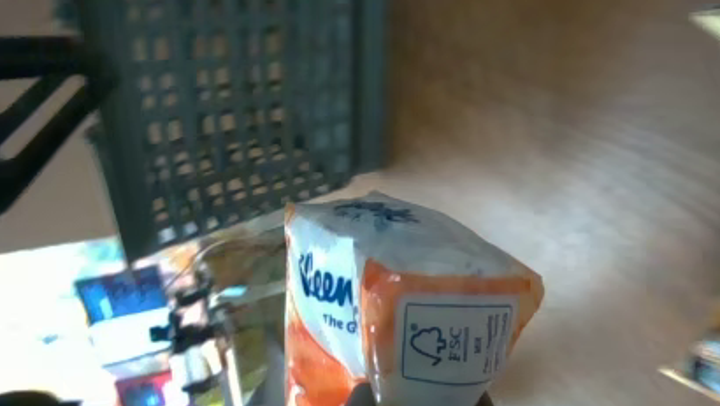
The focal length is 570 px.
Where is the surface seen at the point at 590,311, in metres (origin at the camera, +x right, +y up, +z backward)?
(0.159, -0.075, -0.378)

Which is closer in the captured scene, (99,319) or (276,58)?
(276,58)

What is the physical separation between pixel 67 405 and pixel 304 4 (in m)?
0.381

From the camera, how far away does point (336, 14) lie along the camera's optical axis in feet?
1.779

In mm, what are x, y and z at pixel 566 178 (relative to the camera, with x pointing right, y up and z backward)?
(141, 17, -376)

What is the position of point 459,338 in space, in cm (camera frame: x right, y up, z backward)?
(1.3, -1.7, -7.3)

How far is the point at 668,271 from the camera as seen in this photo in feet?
1.021

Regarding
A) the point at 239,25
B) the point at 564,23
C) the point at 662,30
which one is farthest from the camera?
the point at 239,25

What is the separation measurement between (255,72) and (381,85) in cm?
14.5

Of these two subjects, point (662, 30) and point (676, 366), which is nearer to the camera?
point (662, 30)

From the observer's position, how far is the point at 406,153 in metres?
0.594

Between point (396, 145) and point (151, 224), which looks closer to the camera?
point (151, 224)

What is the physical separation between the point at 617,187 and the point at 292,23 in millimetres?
325

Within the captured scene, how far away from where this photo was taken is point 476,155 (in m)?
0.473

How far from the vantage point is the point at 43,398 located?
0.447 m

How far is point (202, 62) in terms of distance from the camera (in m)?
0.499

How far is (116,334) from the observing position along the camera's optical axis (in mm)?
3062

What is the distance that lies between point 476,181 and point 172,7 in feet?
0.931

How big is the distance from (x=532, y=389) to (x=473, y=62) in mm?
273

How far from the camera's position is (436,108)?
52.2cm

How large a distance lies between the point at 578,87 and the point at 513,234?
0.454ft

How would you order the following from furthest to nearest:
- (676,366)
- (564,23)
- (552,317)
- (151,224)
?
1. (151,224)
2. (552,317)
3. (564,23)
4. (676,366)

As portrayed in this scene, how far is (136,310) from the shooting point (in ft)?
10.085
